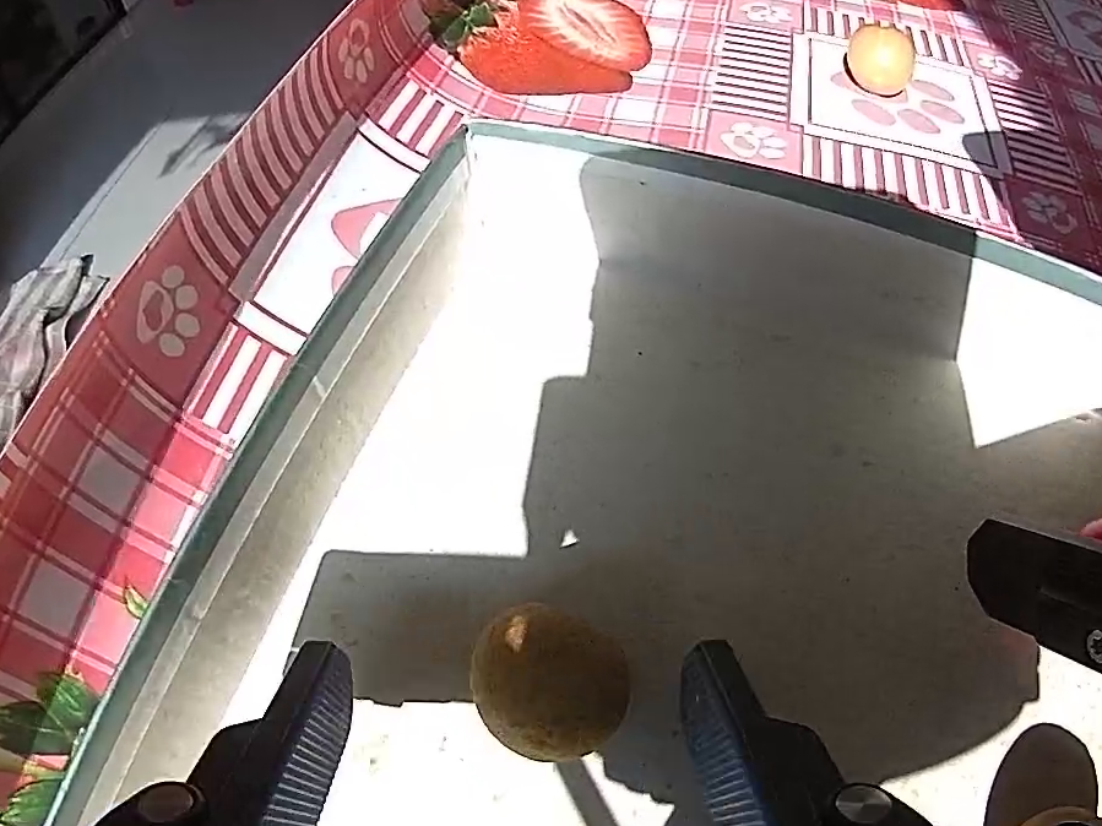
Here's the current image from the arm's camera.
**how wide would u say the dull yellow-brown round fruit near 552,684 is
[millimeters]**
27 mm.

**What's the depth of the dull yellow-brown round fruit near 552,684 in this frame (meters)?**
0.115 m.

